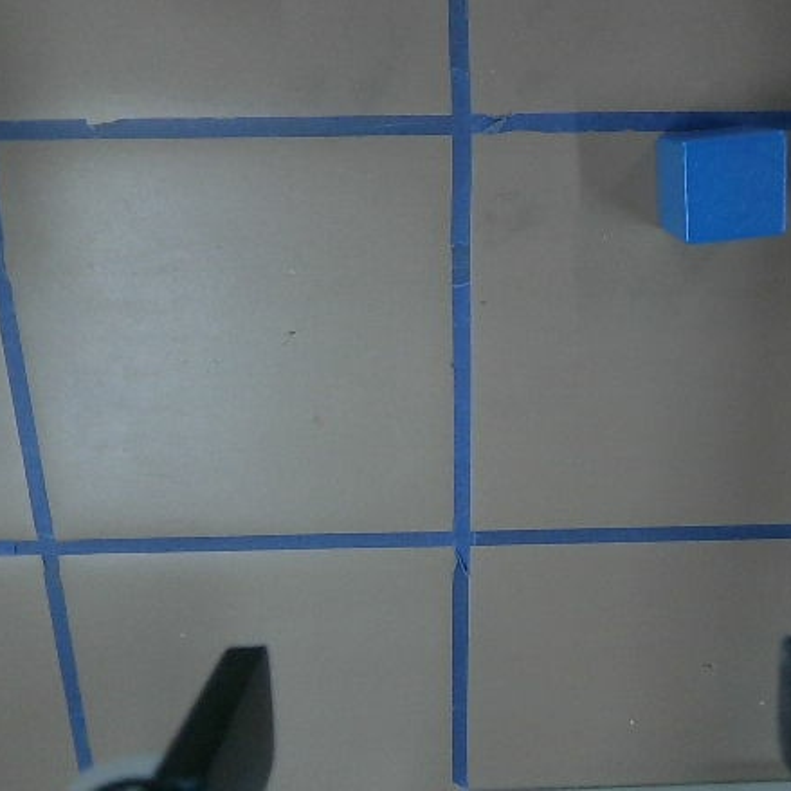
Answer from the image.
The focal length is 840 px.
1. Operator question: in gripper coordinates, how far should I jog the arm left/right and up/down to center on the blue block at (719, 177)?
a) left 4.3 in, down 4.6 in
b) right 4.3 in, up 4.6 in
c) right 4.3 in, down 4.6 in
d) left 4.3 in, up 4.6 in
b
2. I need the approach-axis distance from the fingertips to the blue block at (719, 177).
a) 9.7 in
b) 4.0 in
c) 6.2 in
a
